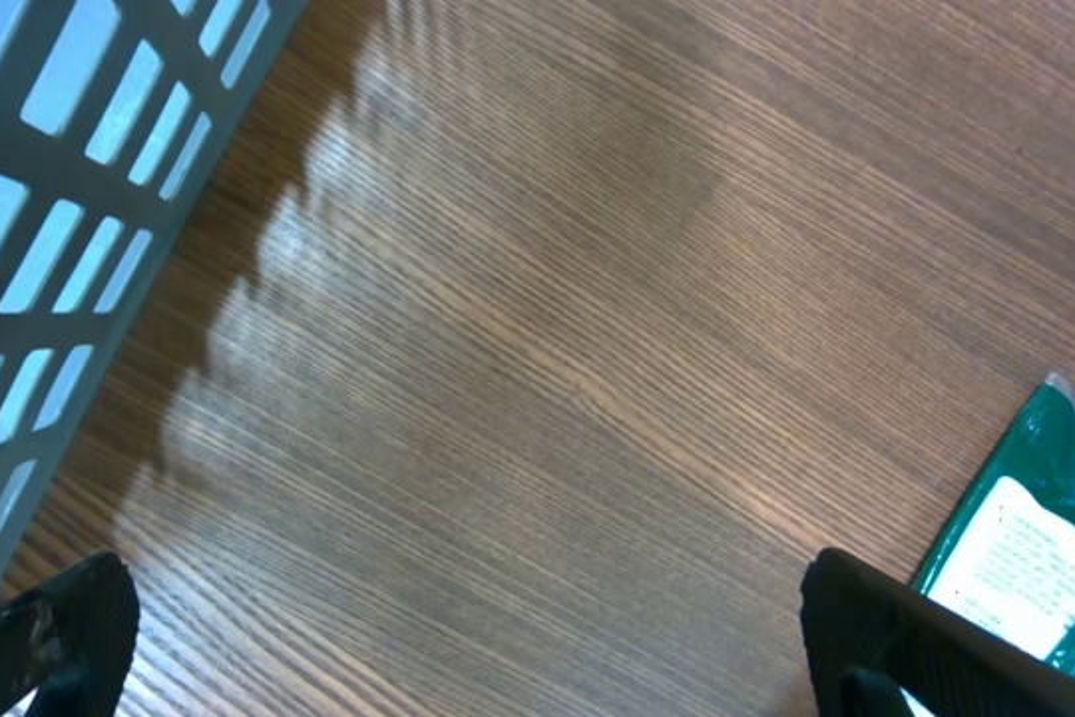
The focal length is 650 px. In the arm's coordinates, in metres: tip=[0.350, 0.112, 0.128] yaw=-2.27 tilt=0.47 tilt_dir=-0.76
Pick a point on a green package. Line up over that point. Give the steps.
Green package: pixel (1014, 570)
Spot straight below the gripper: (459, 457)
Offset right in the image ≈ 0.205 m
Offset up in the image ≈ -0.040 m
Image right, in the arm's axes = (cos(yaw), sin(yaw)) = (cos(-2.27), sin(-2.27)) = (-0.644, -0.765)
Image up, in the arm's axes = (-sin(yaw), cos(yaw)) = (0.765, -0.644)
Move = offset right × image right + offset up × image up = 0.205 × (-0.644, -0.765) + (-0.040) × (0.765, -0.644) = (-0.163, -0.131) m
Goal = tip + move = (0.350, 0.112) + (-0.163, -0.131) = (0.187, -0.019) m
Distance to move = √((-0.163)² + (-0.131)²) = 0.209 m
Lined up to begin with (within 0.02 m)? 0.209 ≥ 0.02, so no
